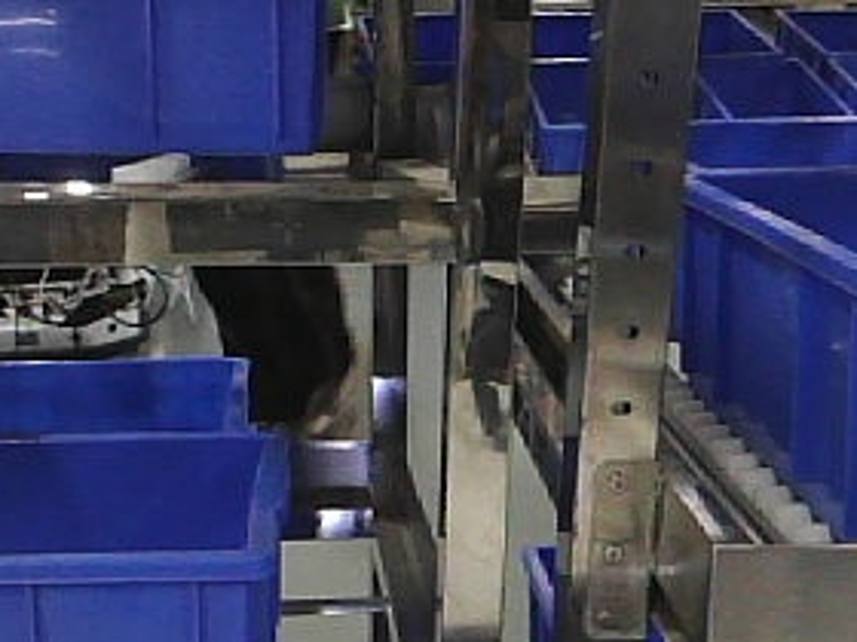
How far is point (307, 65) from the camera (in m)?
1.212
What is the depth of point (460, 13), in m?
0.784
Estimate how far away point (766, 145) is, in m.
1.685
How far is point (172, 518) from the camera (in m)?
1.236
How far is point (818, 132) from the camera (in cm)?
168.6
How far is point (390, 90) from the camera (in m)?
1.507
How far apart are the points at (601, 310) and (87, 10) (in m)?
0.540
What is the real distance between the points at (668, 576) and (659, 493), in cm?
6.6
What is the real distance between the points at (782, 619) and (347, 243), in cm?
31.4
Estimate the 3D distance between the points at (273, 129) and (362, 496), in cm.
57.2
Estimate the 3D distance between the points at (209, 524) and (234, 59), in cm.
37.4
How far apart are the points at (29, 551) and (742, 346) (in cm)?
58.3
